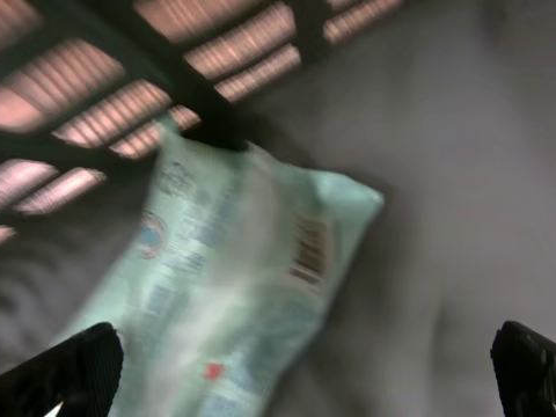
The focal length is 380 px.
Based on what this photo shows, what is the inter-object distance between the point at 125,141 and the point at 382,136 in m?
0.086

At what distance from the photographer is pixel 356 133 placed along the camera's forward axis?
137mm

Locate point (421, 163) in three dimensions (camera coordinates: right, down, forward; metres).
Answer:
(0.054, -0.017, 0.136)

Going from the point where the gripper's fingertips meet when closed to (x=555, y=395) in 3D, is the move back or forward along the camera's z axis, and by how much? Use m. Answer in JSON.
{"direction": "back", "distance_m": 0.027}

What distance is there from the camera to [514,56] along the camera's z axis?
127mm

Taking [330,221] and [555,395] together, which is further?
[330,221]

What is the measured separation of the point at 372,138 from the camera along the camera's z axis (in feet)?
0.448

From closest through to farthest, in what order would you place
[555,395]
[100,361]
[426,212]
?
1. [555,395]
2. [100,361]
3. [426,212]

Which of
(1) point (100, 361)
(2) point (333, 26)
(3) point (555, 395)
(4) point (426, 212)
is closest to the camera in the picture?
(3) point (555, 395)

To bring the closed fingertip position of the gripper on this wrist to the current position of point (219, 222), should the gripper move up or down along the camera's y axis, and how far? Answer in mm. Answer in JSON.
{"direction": "up", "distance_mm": 30}

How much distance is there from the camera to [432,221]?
13.9cm

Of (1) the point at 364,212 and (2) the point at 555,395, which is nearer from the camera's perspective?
(2) the point at 555,395

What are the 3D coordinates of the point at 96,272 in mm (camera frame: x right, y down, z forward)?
(-65, 23, 142)

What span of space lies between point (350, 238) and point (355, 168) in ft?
0.087

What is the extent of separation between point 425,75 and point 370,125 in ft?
0.087

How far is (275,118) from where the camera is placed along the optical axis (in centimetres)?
13.7

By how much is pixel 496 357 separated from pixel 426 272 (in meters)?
0.054

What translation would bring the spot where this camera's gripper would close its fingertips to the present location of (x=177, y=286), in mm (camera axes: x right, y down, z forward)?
(-38, -10, 25)

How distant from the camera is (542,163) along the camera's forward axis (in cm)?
13.2

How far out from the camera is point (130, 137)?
0.373ft

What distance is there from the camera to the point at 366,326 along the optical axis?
0.147 metres

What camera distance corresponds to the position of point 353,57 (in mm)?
132

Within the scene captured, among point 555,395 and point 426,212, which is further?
point 426,212

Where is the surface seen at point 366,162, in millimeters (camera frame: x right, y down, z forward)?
(33, -17, 138)

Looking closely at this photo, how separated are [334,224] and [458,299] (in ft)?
0.191

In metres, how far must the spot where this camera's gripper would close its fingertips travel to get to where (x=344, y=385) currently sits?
0.071

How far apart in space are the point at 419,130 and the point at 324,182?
0.040 m
